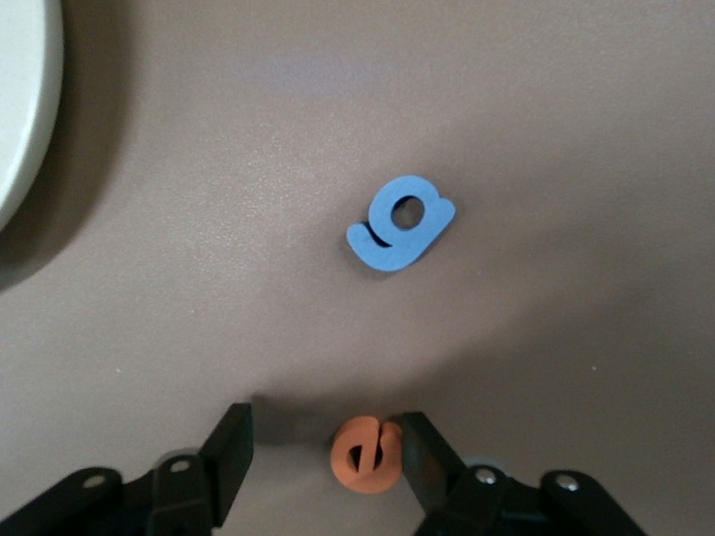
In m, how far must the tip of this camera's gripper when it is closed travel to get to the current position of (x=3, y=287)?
0.136

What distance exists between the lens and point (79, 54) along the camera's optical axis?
151 mm

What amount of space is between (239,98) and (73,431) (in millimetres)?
144

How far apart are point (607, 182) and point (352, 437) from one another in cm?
12.1

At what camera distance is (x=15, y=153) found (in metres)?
0.127

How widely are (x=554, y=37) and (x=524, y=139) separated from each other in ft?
0.106

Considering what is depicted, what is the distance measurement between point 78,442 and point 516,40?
21.7 cm

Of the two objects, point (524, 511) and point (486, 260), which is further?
point (486, 260)

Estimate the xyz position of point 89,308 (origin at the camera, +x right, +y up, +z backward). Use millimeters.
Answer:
(-102, -15, -162)

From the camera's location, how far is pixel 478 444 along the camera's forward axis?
0.153 metres

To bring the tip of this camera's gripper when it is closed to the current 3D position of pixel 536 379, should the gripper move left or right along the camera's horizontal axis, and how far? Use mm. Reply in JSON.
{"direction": "right", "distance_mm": 72}

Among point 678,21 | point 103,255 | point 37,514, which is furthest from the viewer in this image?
point 103,255

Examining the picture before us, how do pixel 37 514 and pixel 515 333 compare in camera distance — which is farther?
pixel 515 333

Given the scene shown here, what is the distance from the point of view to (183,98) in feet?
0.491

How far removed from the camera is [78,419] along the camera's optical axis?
168mm

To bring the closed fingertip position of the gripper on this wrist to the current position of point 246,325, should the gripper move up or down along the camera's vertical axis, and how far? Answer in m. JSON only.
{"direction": "up", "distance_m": 0.040}

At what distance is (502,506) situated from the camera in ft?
0.341

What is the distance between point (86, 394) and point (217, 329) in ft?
0.199

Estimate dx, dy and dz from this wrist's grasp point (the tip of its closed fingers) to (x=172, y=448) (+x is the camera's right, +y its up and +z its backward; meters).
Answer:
(-0.062, -0.009, -0.002)

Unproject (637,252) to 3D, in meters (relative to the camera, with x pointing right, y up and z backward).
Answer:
(0.090, 0.006, -0.140)

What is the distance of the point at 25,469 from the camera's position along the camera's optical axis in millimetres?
173

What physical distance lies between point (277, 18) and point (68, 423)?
0.561 ft

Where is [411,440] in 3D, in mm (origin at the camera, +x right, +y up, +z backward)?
(16, -54, -136)

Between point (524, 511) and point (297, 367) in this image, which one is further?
point (297, 367)

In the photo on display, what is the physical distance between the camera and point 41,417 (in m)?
0.170

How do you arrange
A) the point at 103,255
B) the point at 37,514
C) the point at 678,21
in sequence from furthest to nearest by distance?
the point at 103,255 → the point at 678,21 → the point at 37,514

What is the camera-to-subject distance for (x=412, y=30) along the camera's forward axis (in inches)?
5.49
